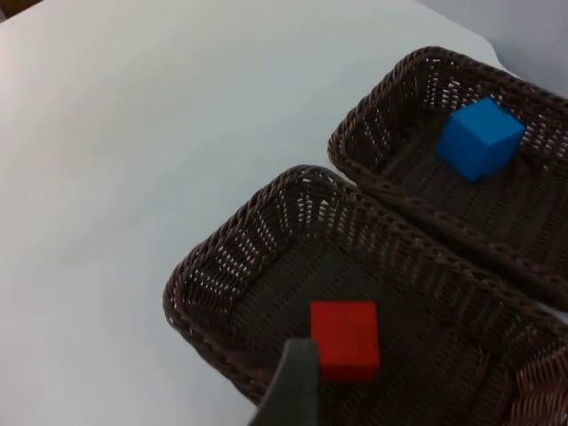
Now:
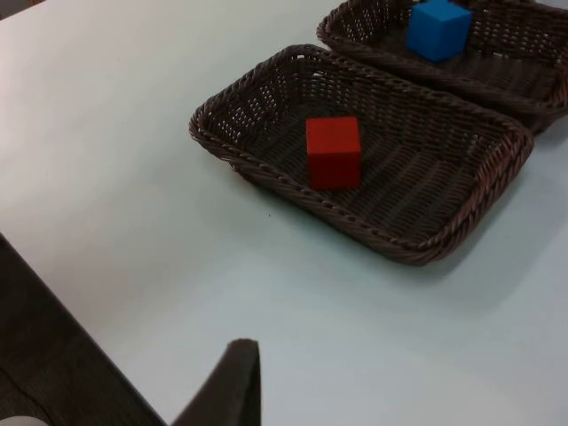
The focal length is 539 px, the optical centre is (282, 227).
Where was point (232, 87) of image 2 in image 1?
[220, 234]
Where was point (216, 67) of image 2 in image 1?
[204, 153]
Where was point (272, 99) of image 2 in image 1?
[268, 234]
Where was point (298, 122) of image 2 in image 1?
[301, 263]
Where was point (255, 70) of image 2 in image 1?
[249, 207]
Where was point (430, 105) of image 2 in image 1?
[468, 285]
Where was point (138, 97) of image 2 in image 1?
[107, 195]
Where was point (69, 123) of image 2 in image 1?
[21, 235]
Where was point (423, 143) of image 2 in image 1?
[454, 320]
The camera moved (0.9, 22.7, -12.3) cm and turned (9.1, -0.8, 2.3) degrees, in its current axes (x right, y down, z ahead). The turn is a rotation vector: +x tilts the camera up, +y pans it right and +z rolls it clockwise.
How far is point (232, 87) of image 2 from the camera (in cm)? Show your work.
Match in image 1: (220, 234)
Lens distortion: small
Without the rotation = (220, 234) rotated by (-9.1, 0.8, -2.3) degrees = (229, 323)
Shift in y = 323 - 87 = 236 px
Pixels from centre = 323 - 227 = 96 px
Depth = (focal length × move down - pixels from centre × move ahead) / shift = (539 × 22.7 - 96 × (-12.3)) / 236 = (12235.3 - (-1180.8)) / 236 = 13416.1 / 236 = 56.8 cm
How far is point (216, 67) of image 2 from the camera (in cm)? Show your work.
Match in image 1: (204, 153)
Lens distortion: small
Without the rotation = (204, 153) rotated by (-9.1, 0.8, -2.3) degrees = (211, 242)
Shift in y = 242 - 67 = 175 px
Pixels from centre = 242 - 227 = 15 px
Depth = (focal length × move down - pixels from centre × move ahead) / shift = (539 × 22.7 - 15 × (-12.3)) / 175 = (12235.3 - (-184.5)) / 175 = 12419.8 / 175 = 71.0 cm
